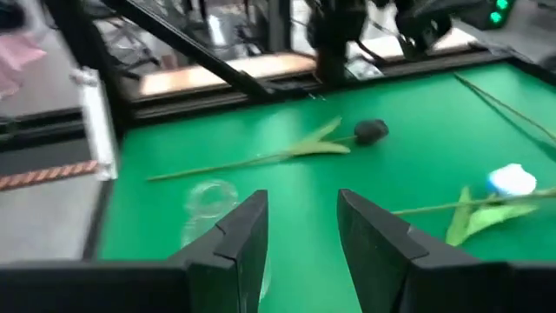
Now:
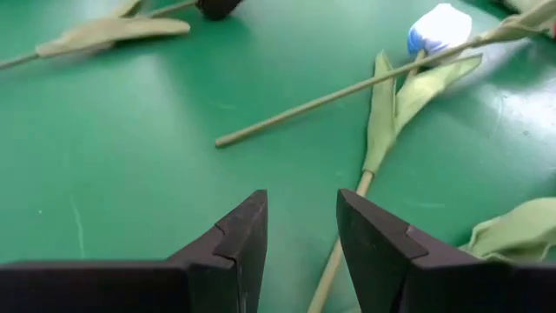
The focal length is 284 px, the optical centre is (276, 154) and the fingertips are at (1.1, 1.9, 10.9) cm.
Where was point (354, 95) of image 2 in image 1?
[442, 211]
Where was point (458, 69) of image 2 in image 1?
[518, 209]
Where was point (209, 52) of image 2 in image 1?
[357, 165]
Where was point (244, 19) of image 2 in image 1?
[380, 147]
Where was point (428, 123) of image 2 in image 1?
[490, 238]
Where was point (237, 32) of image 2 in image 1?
[375, 156]
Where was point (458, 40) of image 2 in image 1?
[522, 191]
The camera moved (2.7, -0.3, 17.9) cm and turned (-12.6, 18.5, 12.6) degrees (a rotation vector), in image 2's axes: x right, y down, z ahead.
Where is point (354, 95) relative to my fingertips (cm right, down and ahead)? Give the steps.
Same point in image 1: (442, 211)
Lens distortion: small
Without the rotation = (442, 211) rotated by (12.6, -18.5, -12.6) degrees = (336, 121)
Parallax in y = 121 - 95 = 26 px
Pixels from centre = 121 - 154 = -33 px
Depth = (focal length * move down - pixels from centre * move ahead) / parallax = (284 * (-0.3) - (-33) * 17.9) / 26 = (-85.2 - (-590.7)) / 26 = 505.5 / 26 = 19.4 cm
Right of the camera = (x - centre x) * depth / focal length = (354 - 276) * 19.4 / 284 = 5.3 cm
Down from the camera = (y - centre y) * depth / focal length = (95 - 154) * 19.4 / 284 = -4.0 cm
From the fingertips = (right, down, depth) - fingertips = (5.3, -4.0, 19.4) - (1.1, 1.9, 10.9) = (4.2, -5.9, 8.5) cm
Is that point where the fingertips would close? no
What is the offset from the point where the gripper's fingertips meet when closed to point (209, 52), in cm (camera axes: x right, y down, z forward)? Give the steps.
Same point in image 1: (357, 165)
Lens distortion: small
Without the rotation = (357, 165) rotated by (12.6, -18.5, -12.6) degrees = (258, 95)
Parallax in x = 258 - 209 = 49 px
Pixels from centre = 258 - 276 = -18 px
Depth = (focal length * move right - pixels from centre * move ahead) / parallax = (284 * 2.7 - (-18) * 17.9) / 49 = (766.8 - (-322.2)) / 49 = 1089 / 49 = 22.2 cm
Right of the camera = (x - centre x) * depth / focal length = (209 - 276) * 22.2 / 284 = -5.2 cm
Down from the camera = (y - centre y) * depth / focal length = (52 - 154) * 22.2 / 284 = -8.0 cm
From the fingertips = (right, down, depth) - fingertips = (-5.2, -8.0, 22.2) - (1.1, 1.9, 10.9) = (-6.3, -9.9, 11.3) cm
Is that point where the fingertips would close? no
